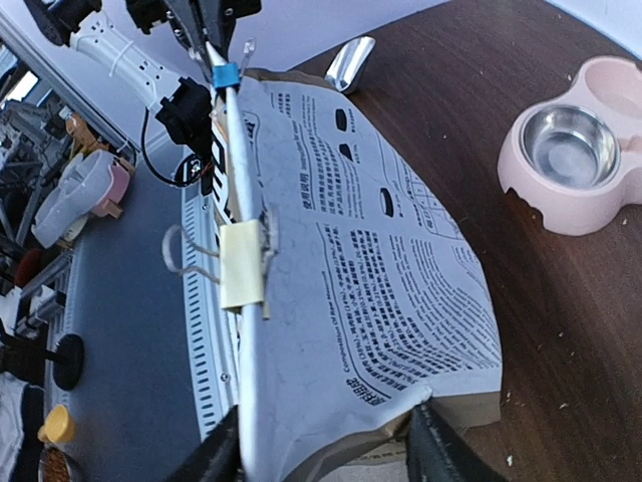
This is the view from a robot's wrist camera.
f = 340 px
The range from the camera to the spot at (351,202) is 17.4 centimeters.
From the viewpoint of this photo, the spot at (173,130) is 47.6 centimeters away.
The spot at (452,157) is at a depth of 39.8 centimeters.
